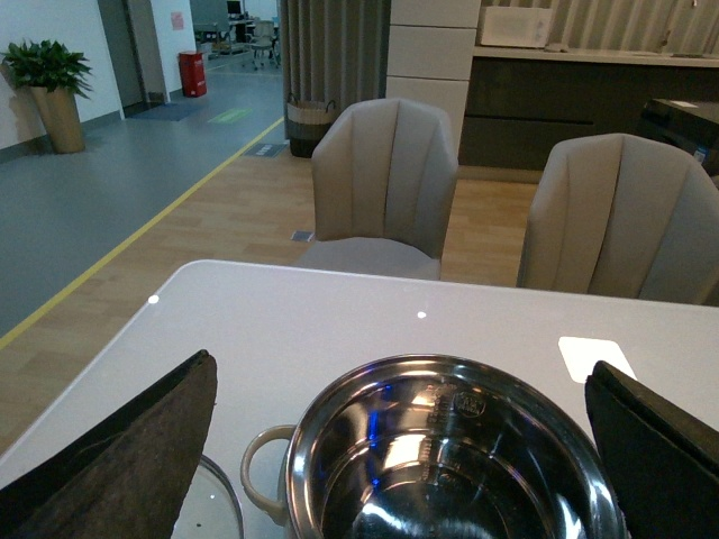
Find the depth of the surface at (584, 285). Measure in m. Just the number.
1.224
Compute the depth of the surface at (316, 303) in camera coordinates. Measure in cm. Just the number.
75.2
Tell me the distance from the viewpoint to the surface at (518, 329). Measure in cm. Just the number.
70.4
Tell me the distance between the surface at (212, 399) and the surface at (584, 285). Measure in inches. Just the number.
51.2
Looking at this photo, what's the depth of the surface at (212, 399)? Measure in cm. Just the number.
10.0
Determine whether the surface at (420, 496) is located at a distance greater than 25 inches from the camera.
no
